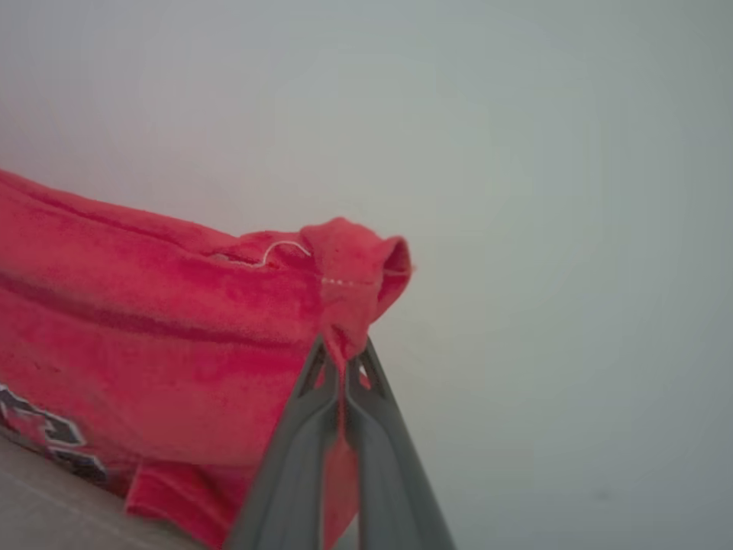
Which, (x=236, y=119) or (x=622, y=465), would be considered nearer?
(x=236, y=119)

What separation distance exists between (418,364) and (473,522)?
0.158 m

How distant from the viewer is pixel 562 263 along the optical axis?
19.4 cm

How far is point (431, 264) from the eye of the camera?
206mm

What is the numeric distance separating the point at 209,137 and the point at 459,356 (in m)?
0.187

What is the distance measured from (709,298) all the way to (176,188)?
11.12 inches

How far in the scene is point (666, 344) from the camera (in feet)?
0.670

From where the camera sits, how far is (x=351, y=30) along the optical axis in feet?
0.518

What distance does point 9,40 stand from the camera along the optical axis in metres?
0.185

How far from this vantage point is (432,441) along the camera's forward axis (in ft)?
0.872

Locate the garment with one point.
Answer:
(102, 305)

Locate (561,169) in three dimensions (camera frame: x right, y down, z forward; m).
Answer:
(0.086, -0.046, 0.173)

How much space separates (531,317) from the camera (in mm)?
210

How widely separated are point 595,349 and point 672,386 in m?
0.048

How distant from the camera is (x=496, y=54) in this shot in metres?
0.155

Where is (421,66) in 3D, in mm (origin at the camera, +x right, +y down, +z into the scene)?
(23, -88, 161)

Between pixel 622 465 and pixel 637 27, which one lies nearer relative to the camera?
pixel 637 27

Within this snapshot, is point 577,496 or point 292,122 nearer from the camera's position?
point 292,122
